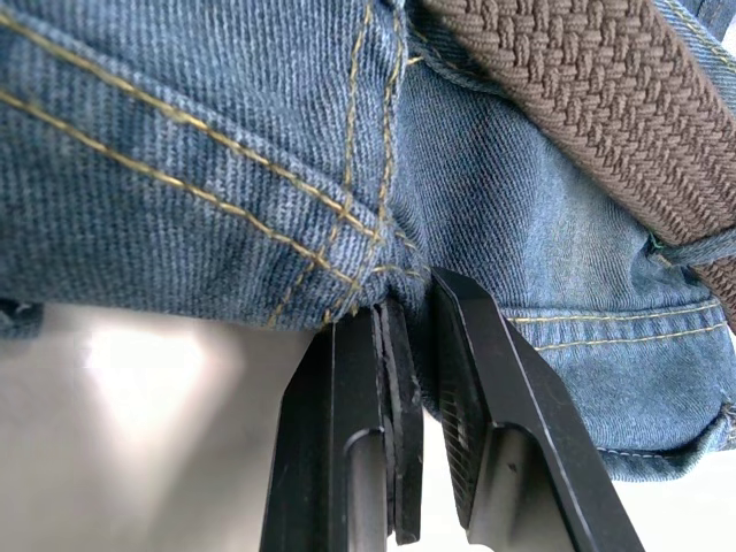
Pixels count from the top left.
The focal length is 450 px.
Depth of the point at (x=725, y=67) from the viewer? Roughly 4.4in
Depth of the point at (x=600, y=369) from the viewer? Roughly 4.7in
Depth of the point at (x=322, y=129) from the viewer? Roughly 2.6in
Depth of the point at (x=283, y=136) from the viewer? Roughly 2.5in
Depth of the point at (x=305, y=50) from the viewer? Roughly 2.7in
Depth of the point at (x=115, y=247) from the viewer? Roughly 2.3in
